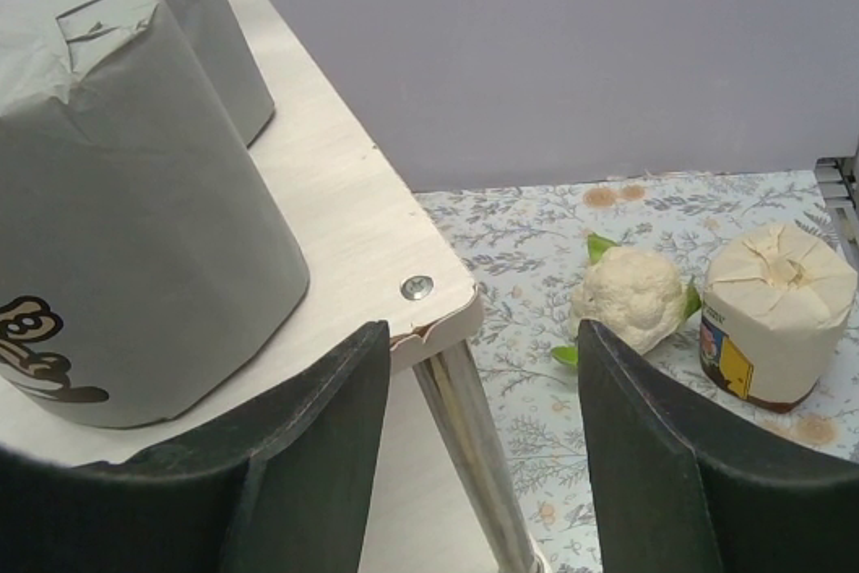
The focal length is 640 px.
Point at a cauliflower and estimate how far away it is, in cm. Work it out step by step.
Location: (630, 296)
Endpoints: (583, 277), (687, 317)
Size in pixels = sqrt((687 - 583)**2 + (317 - 277)**2) = 111 px
True size ~ 10.0 cm
Distance from the camera = focal length * true size / size in pixels = 640 * 10.0 / 111 = 57.7 cm
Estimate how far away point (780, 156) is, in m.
0.769
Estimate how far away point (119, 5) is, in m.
0.166
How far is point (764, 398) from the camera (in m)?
0.533
